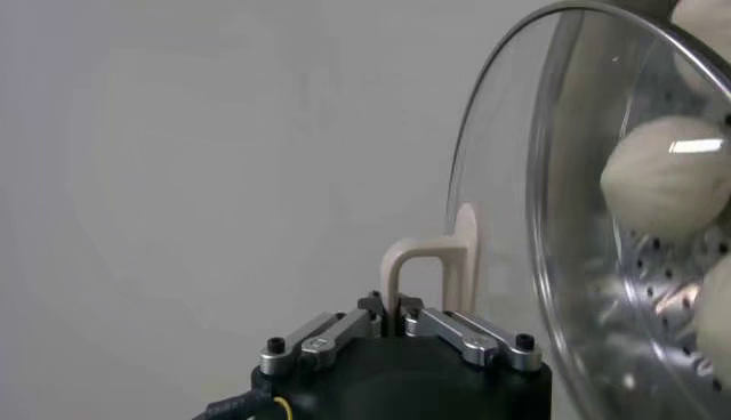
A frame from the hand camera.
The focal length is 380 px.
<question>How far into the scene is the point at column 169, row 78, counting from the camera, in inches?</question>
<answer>20</answer>
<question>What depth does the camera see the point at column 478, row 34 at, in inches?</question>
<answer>19</answer>
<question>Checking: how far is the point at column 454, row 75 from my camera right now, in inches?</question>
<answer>19</answer>
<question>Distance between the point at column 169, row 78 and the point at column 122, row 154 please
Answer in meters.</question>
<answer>0.13</answer>
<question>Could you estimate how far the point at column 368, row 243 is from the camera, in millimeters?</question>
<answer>511</answer>
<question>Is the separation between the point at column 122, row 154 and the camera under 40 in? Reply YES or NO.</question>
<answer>YES</answer>
